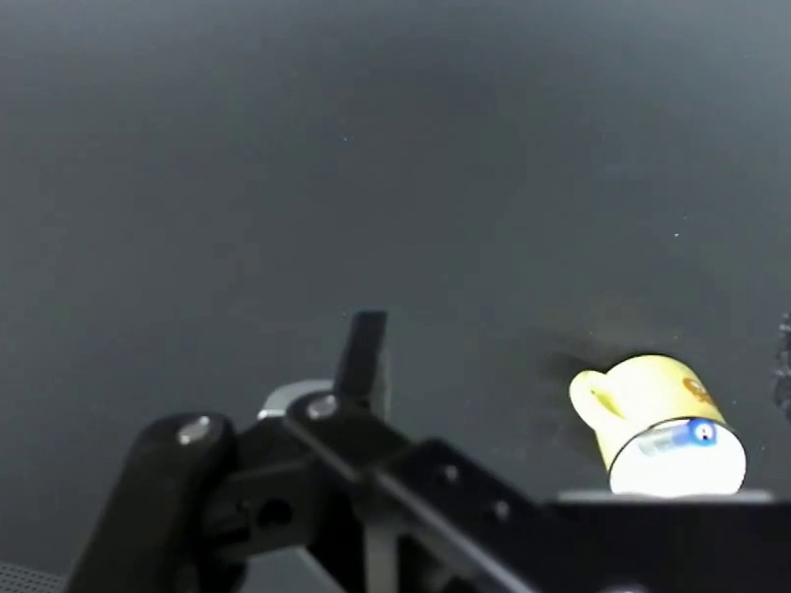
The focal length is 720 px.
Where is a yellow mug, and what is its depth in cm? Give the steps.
Pixel: (672, 450)
Edge pixels: (603, 457), (714, 406)
Size in the image = sqrt((714 - 603)^2 + (457 - 406)^2) = 122 px
True size ≈ 8.7 cm
Distance from the camera = focal length * true size / size in the image = 720 * 8.7 / 122 = 51.3 cm
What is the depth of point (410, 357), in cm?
55.1
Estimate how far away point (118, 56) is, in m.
0.449
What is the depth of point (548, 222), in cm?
50.5
